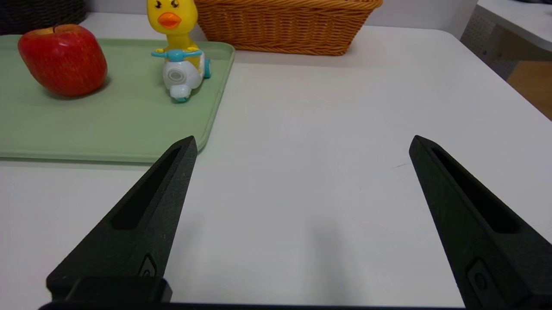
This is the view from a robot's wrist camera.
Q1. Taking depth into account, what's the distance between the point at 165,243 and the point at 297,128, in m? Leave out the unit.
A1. 0.235

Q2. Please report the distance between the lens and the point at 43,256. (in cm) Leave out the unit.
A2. 19.1

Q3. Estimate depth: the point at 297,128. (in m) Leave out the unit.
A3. 0.307

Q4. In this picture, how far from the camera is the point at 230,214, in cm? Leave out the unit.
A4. 22.2

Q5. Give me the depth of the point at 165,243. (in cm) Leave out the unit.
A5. 8.6

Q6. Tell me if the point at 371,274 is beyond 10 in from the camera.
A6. Nope.

